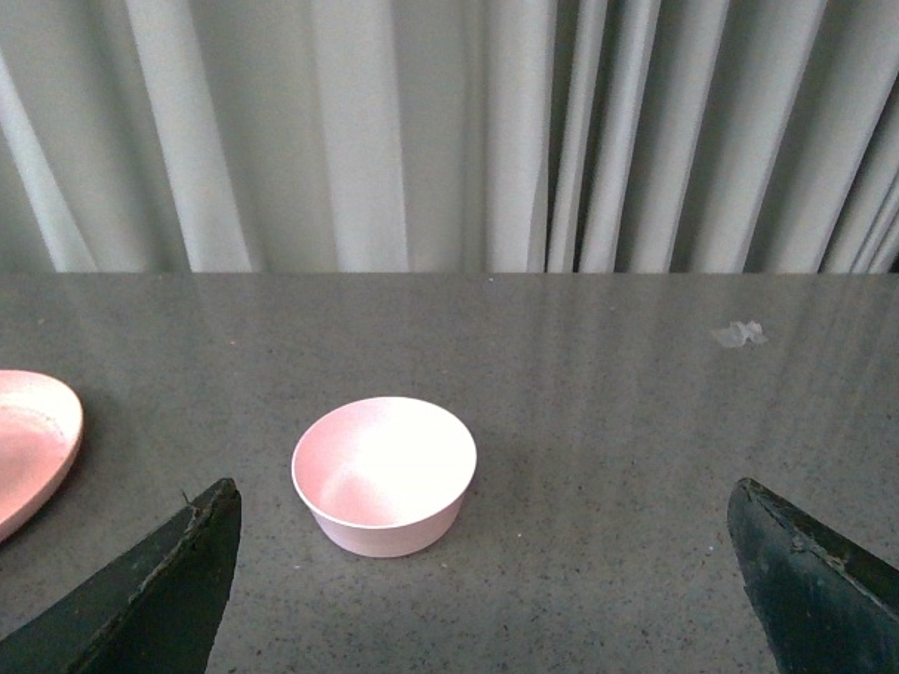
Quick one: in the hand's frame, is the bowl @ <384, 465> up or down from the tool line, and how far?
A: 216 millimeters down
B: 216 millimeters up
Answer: A
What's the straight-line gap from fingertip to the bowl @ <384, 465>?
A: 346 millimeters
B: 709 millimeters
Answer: A
